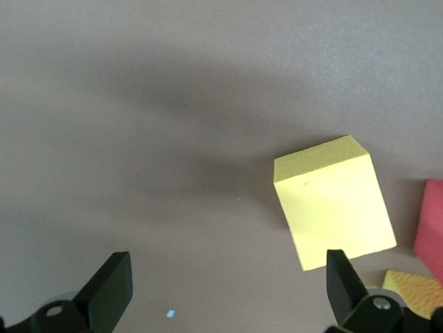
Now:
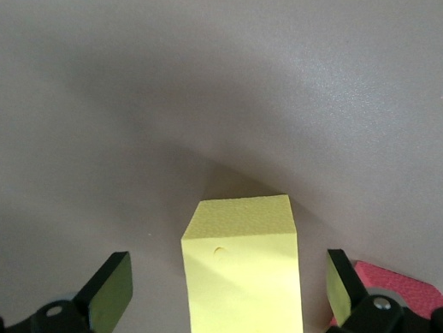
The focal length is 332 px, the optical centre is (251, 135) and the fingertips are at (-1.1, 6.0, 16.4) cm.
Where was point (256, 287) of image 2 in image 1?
[345, 206]
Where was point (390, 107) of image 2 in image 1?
[423, 33]
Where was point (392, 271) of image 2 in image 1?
out of view
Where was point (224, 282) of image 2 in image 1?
[317, 210]
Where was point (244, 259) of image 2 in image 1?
[330, 186]
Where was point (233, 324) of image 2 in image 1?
[333, 244]
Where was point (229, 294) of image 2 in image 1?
[324, 218]
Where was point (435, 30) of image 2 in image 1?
out of view
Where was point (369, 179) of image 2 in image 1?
[420, 102]
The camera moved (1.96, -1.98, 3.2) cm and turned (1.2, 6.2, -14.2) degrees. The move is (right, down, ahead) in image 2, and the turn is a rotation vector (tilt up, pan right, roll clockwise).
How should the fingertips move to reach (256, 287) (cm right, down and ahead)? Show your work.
In image 1: (345, 206)
Lens distortion: small
Corrected for the turn = (345, 206) rotated by (-1.2, -6.2, 14.2) degrees = (287, 228)
Shift in y = 228 - 287 = -59 px
Pixels from centre = 228 - 135 = 93 px
Depth = (focal length * move down - pixels from centre * move ahead) / shift = (332 * (-1.98) - 93 * 3.2) / (-59) = (-657.36 - 297.6) / (-59) = -954.96 / (-59) = 16.2 cm
Right of the camera = (x - centre x) * depth / focal length = (256 - 251) * 16.2 / 332 = 0.2 cm
Down from the camera = (y - centre y) * depth / focal length = (287 - 135) * 16.2 / 332 = 7.4 cm
Offset = (right, down, depth) - fingertips = (0.2, 7.4, 16.2) - (-1.1, 6.0, 16.4) = (1.3, 1.4, -0.2) cm
Between the fingers? maybe
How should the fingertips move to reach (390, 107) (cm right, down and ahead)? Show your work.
In image 1: (423, 33)
Lens distortion: small
Corrected for the turn = (423, 33) rotated by (-1.2, -6.2, 14.2) degrees = (397, 84)
Shift in y = 84 - 107 = -23 px
Pixels from centre = 84 - 135 = -51 px
Depth = (focal length * move down - pixels from centre * move ahead) / shift = (332 * (-1.98) - (-51) * 3.2) / (-23) = (-657.36 - (-163.2)) / (-23) = -494.16 / (-23) = 21.5 cm
Right of the camera = (x - centre x) * depth / focal length = (390 - 251) * 21.5 / 332 = 9.0 cm
Down from the camera = (y - centre y) * depth / focal length = (107 - 135) * 21.5 / 332 = -1.8 cm
Offset = (right, down, depth) - fingertips = (9.0, -1.8, 21.5) - (-1.1, 6.0, 16.4) = (10.1, -7.8, 5.1) cm
Between the fingers? no
